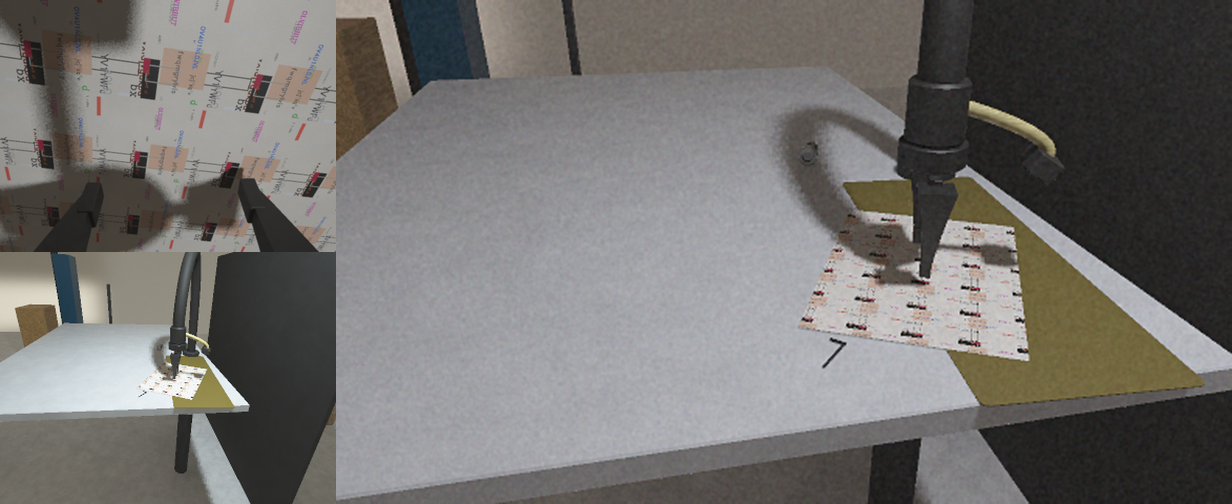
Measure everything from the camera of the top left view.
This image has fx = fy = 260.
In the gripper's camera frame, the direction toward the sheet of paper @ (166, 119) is up.
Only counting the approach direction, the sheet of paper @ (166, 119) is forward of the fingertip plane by 1.2 cm.
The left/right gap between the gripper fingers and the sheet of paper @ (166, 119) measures 0.2 cm to the left.
